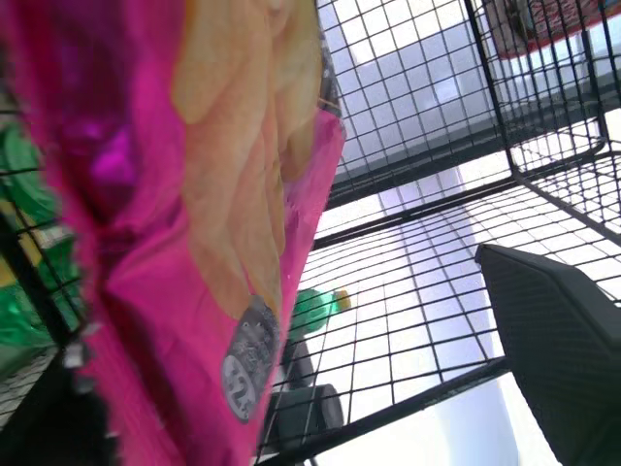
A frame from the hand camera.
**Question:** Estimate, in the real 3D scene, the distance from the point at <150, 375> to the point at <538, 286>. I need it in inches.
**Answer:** 2.9 in

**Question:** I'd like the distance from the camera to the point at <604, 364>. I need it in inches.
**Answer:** 2.4 in

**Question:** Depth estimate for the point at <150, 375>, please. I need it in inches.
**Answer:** 2.1 in

